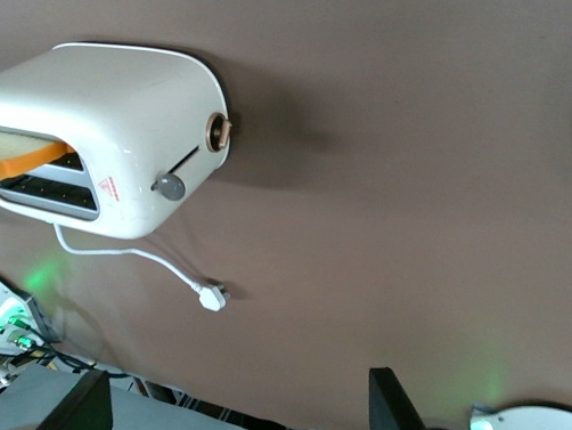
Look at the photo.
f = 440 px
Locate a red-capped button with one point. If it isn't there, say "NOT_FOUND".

NOT_FOUND

At which pixel can you see any toaster button, and how far away, in cm? If it isn't there, say "NOT_FOUND".

(170, 185), 35 centimeters

